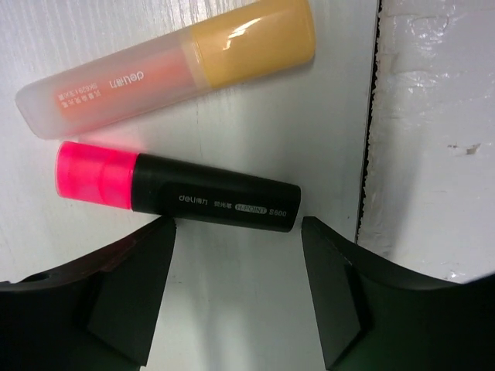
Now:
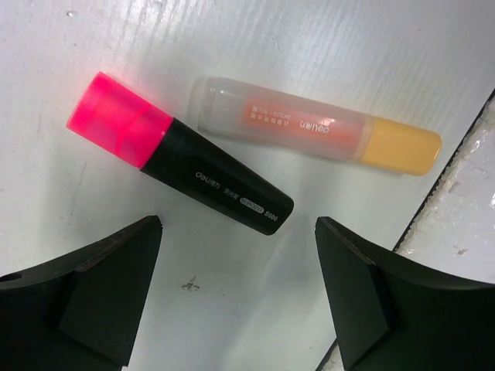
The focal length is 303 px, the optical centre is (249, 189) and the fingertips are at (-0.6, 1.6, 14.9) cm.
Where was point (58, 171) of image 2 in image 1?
out of view
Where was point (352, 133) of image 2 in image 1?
[172, 61]
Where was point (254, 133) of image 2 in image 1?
[78, 120]
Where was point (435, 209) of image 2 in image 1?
[384, 106]
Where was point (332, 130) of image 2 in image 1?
[147, 71]
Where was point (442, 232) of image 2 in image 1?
[414, 133]
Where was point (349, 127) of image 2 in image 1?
[165, 56]
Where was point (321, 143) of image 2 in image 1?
[147, 93]
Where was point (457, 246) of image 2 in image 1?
[457, 145]
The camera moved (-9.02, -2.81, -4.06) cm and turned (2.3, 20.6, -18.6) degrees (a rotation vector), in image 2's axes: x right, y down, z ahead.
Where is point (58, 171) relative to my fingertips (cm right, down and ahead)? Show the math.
Match in image 1: out of view, so can't triangulate
Estimated depth ≈ 13.1 cm
Right of the camera = (x - centre x) * depth / focal length = (58 - 249) * 13.1 / 303 = -8.3 cm
Down from the camera = (y - centre y) * depth / focal length = (171 - 189) * 13.1 / 303 = -0.8 cm
Offset = (right, down, depth) - fingertips = (-8.3, -0.8, 13.1) - (-0.6, 1.6, 14.9) = (-7.7, -2.4, -1.8) cm
Between the fingers? no
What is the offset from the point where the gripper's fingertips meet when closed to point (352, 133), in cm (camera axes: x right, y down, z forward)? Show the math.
Match in image 1: (172, 61)
Lens distortion: small
Without the rotation = (172, 61) rotated by (-2.3, -20.6, 18.6) degrees = (96, 19)
Parallax in x = 96 - 352 = -256 px
Pixels from centre = 96 - 249 = -153 px
Depth = (focal length * move right - pixels from centre * move ahead) / parallax = (303 * (-9.02) - (-153) * (-4.06)) / (-256) = (-2733.06 - 621.18) / (-256) = -3354.24 / (-256) = 13.1 cm
Right of the camera = (x - centre x) * depth / focal length = (352 - 249) * 13.1 / 303 = 4.5 cm
Down from the camera = (y - centre y) * depth / focal length = (133 - 189) * 13.1 / 303 = -2.4 cm
Offset = (right, down, depth) - fingertips = (4.5, -2.4, 13.1) - (-0.6, 1.6, 14.9) = (5.1, -4.0, -1.8) cm
Between the fingers? no
